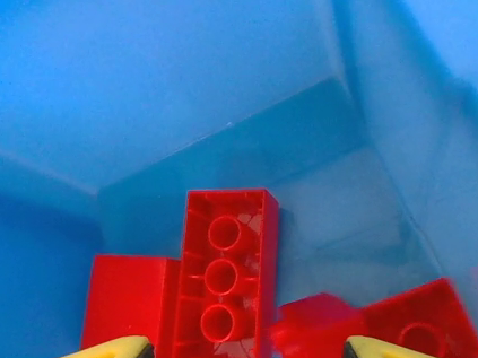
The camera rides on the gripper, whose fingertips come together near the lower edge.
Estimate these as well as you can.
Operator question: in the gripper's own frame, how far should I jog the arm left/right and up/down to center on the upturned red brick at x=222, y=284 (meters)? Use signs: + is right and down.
(-0.009, 0.027)
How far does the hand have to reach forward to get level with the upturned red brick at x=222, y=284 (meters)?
0.059
